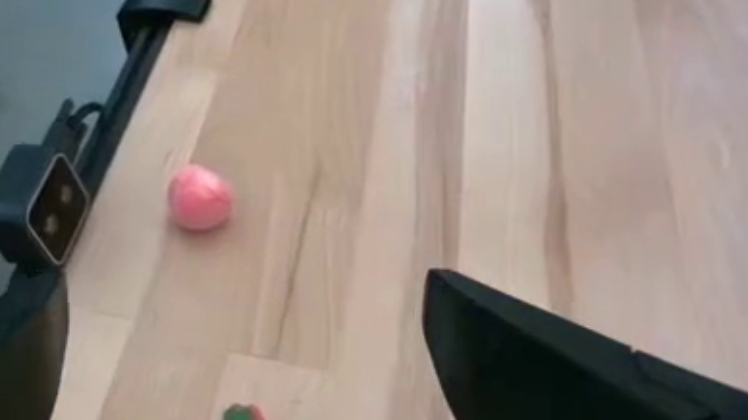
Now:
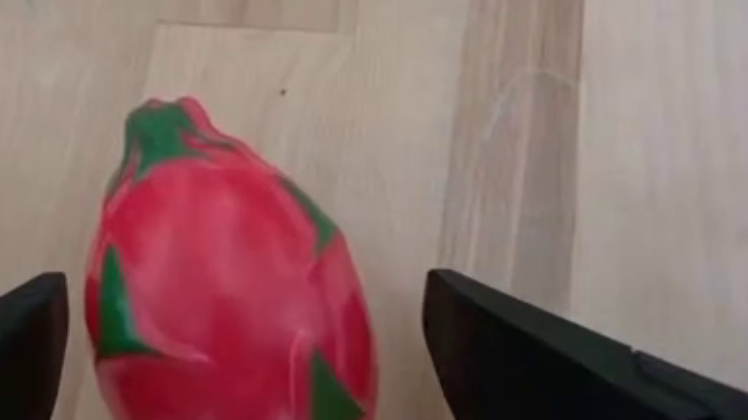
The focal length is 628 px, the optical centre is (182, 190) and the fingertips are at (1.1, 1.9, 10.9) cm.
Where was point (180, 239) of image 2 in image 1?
out of view
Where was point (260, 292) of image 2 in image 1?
out of view
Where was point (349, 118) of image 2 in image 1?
out of view
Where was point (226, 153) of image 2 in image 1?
out of view
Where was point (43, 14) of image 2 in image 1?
[162, 336]
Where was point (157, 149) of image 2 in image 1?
out of view
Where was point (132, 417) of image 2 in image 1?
out of view
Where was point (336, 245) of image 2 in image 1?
out of view
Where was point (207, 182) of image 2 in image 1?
out of view
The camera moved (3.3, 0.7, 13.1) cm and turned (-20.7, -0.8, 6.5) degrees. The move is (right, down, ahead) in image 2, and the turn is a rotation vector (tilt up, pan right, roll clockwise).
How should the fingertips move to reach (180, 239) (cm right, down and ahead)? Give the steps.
Match in image 1: out of view, so can't triangulate
Estimated depth ≈ 9.0 cm
Right of the camera = (x − centre x) × depth / focal length = (180 − 182) × 9.0 / 628 = 0.0 cm
Down from the camera = (y − centre y) × depth / focal length = (239 − 190) × 9.0 / 628 = 0.7 cm
Offset = (right, down, depth) − fingertips = (0.0, 0.7, 9.0) − (1.1, 1.9, 10.9) = (-1.1, -1.2, -1.9) cm
Would closing now pinch that exact spot? maybe
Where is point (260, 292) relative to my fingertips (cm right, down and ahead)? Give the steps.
Match in image 1: out of view, so can't triangulate
Estimated depth ≈ 8.6 cm
Right of the camera = (x − centre x) × depth / focal length = (260 − 182) × 8.6 / 628 = 1.1 cm
Down from the camera = (y − centre y) × depth / focal length = (292 − 190) × 8.6 / 628 = 1.4 cm
Offset = (right, down, depth) − fingertips = (1.1, 1.4, 8.6) − (1.1, 1.9, 10.9) = (0.0, -0.5, -2.3) cm
Would closing now pinch that exact spot? maybe
